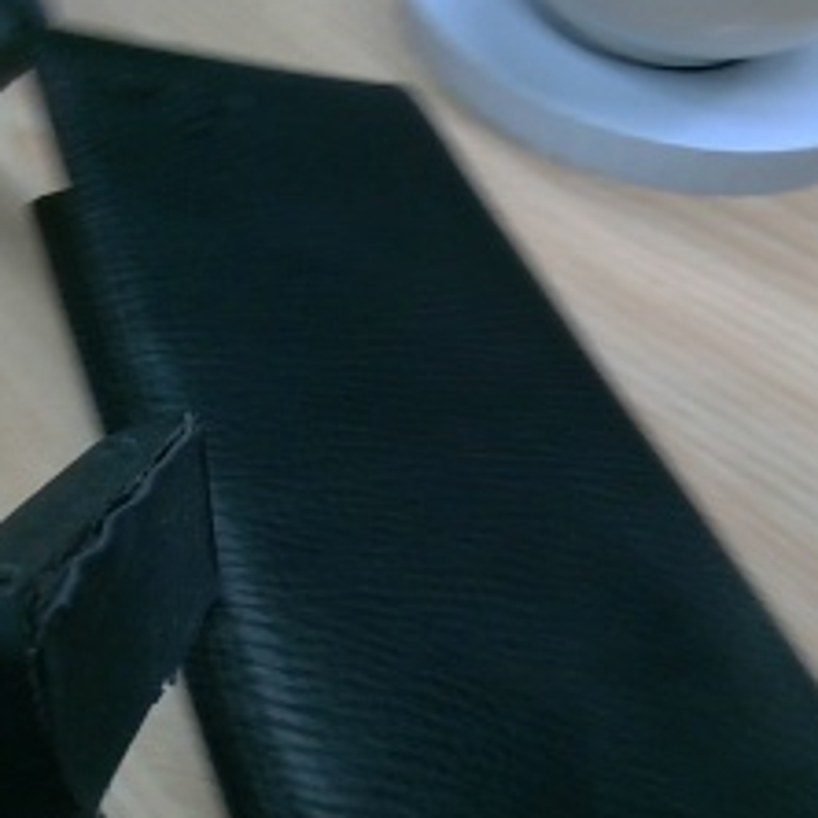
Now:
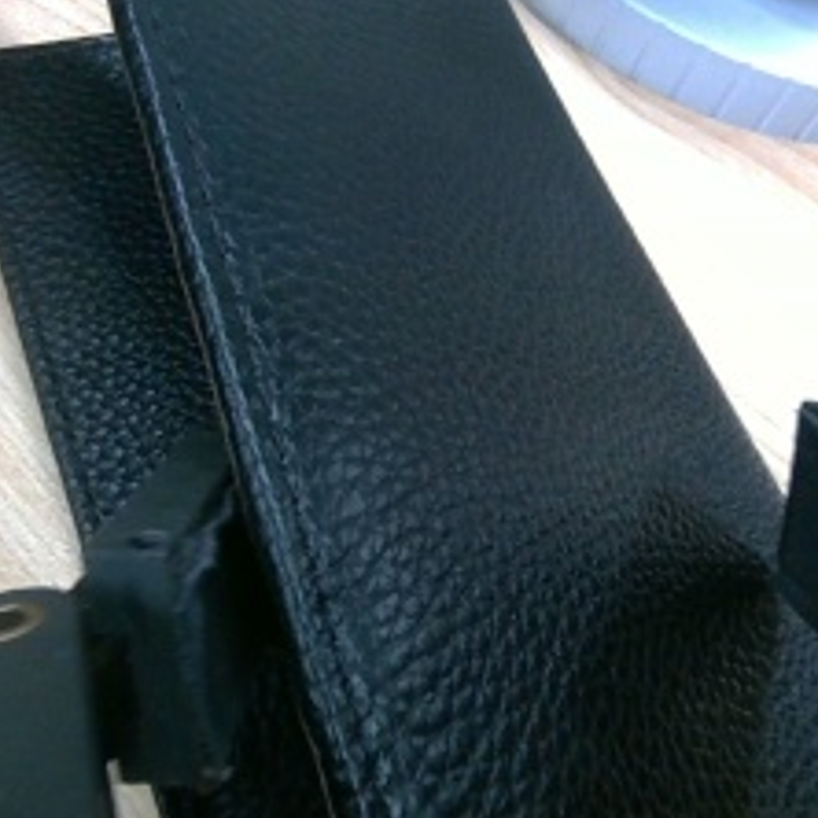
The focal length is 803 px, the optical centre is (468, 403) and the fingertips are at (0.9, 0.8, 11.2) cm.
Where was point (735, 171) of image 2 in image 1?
[657, 226]
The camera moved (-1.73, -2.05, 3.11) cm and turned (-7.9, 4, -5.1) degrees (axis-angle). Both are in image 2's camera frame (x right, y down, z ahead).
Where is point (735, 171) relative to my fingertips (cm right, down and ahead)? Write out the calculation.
Match in image 1: (657, 226)
Lens distortion: small
Corrected for the turn = (657, 226) rotated by (7.9, -4, 5.1) degrees = (625, 125)
Disparity in x = 625 - 735 = -110 px
Pixels from centre = 625 - 468 = 157 px
Depth = (focal length × move right - pixels from centre × move ahead) / disparity = (803 × (-1.73) - 157 × 3.11) / (-110) = (-1389.19 - 488.27) / (-110) = -1877.46 / (-110) = 17.1 cm
Right of the camera = (x - centre x) × depth / focal length = (735 - 468) × 17.1 / 803 = 5.7 cm
Down from the camera = (y - centre y) × depth / focal length = (171 - 403) × 17.1 / 803 = -4.9 cm
Offset = (right, down, depth) - fingertips = (5.7, -4.9, 17.1) - (0.9, 0.8, 11.2) = (4.8, -5.7, 5.9) cm
Between the fingers? no
